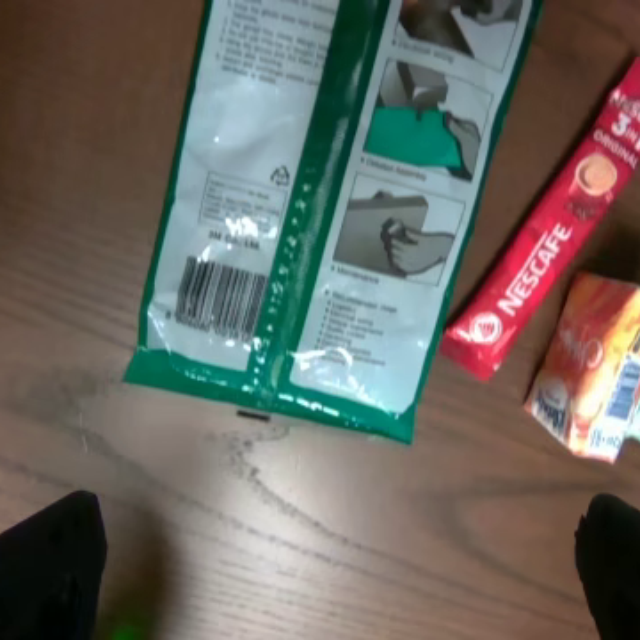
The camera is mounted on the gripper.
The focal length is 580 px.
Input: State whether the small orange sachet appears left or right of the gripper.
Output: Right
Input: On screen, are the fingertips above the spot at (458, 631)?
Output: Yes
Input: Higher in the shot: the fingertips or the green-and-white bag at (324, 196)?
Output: The green-and-white bag at (324, 196)
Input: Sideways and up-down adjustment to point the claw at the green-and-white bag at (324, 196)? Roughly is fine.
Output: 0.01 meters to the left / 0.01 meters up
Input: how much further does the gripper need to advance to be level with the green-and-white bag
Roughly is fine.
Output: 0.17 meters
